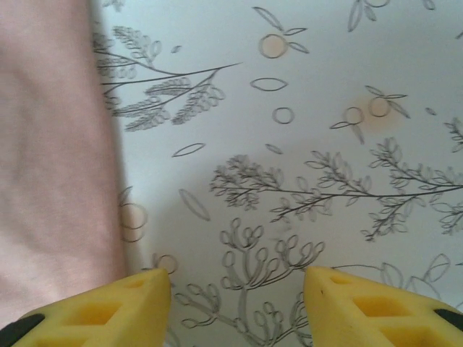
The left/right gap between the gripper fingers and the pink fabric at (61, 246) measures 5.9 cm to the left.
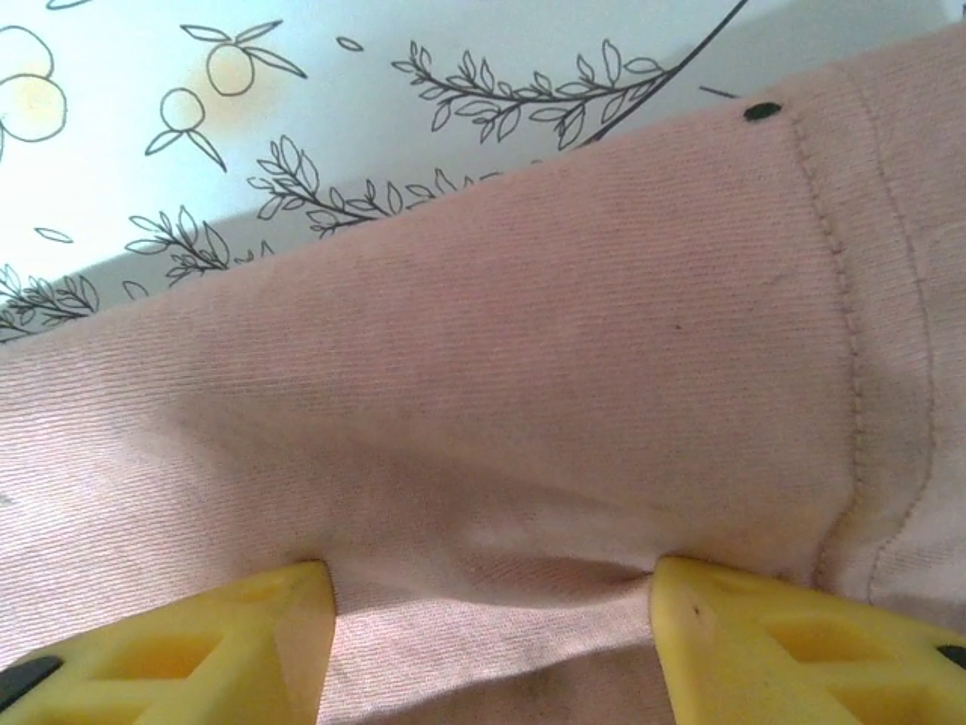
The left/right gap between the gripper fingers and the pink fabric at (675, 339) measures 2.2 cm to the right.
